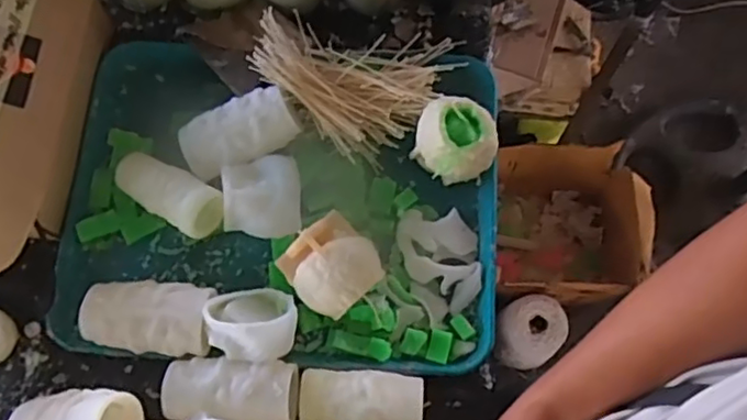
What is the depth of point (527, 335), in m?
1.202
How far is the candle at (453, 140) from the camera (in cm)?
67.1
